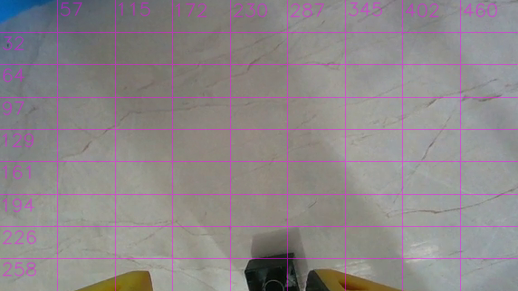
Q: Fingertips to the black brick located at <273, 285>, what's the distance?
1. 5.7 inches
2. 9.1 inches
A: 1
